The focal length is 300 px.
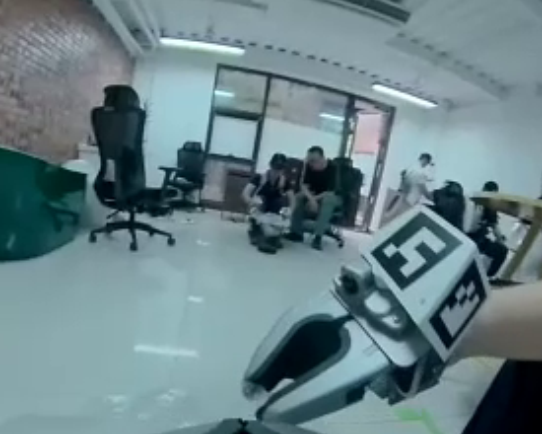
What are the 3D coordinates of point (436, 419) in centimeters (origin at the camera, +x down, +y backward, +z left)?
(64.4, -79.5, -57.9)

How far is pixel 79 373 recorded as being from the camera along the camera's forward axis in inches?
27.03

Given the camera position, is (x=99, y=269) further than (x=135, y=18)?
No

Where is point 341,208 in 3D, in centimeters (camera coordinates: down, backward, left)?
(-12.2, -373.8, -88.1)

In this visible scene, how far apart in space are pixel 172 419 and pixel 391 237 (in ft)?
2.349

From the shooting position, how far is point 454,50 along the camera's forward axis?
3416 millimetres

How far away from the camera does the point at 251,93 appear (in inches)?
192.20

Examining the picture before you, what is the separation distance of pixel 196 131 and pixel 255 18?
6.234 ft

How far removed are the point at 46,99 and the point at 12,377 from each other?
260.6 centimetres

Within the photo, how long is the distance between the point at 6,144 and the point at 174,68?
3.274 meters

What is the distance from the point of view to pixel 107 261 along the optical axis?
1681 millimetres

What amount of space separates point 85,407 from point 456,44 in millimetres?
4657

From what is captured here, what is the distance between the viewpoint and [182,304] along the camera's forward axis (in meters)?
1.309

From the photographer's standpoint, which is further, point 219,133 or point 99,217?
point 219,133

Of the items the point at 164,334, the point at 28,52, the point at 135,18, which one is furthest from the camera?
the point at 135,18

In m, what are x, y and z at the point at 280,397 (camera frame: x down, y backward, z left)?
(0.128, -0.189, -0.009)

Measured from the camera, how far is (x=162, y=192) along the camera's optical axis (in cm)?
219.2

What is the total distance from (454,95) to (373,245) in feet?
18.610

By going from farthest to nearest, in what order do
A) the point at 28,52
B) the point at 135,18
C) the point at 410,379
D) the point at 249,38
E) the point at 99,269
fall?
the point at 249,38 > the point at 135,18 > the point at 28,52 > the point at 99,269 > the point at 410,379

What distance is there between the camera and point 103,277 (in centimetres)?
143.2

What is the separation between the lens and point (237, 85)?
480.5 cm

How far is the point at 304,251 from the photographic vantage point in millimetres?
3118

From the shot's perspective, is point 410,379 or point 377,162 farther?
point 377,162
